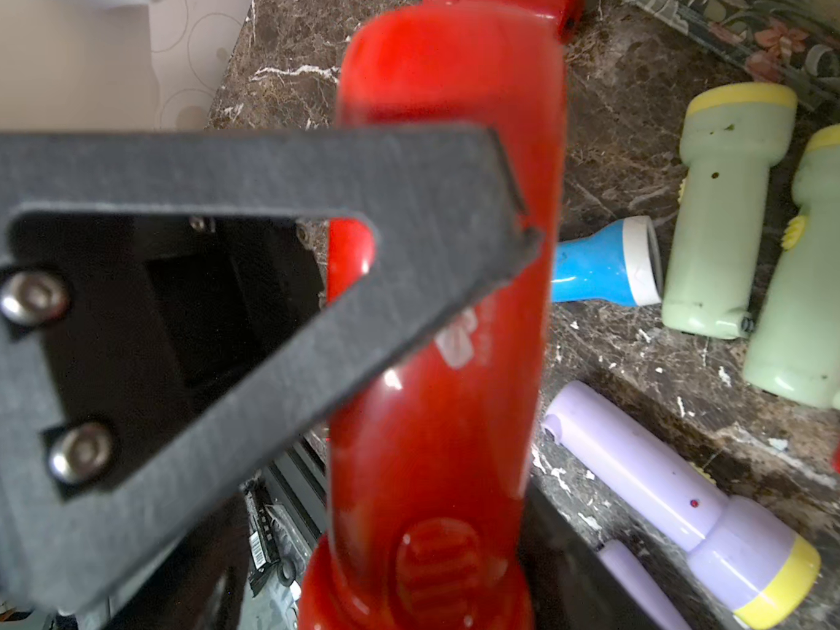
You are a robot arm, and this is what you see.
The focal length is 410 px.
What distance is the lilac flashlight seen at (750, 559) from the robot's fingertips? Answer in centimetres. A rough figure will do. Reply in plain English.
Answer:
The gap from the gripper tips to the lilac flashlight seen at (750, 559) is around 20 centimeters.
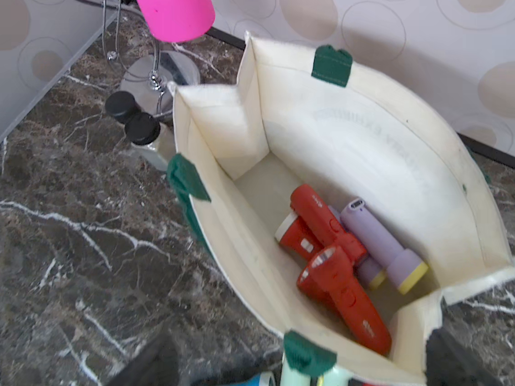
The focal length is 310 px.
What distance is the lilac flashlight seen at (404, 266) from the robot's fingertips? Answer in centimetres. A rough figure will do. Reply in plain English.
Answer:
The gap from the gripper tips to the lilac flashlight seen at (404, 266) is around 30 centimeters.
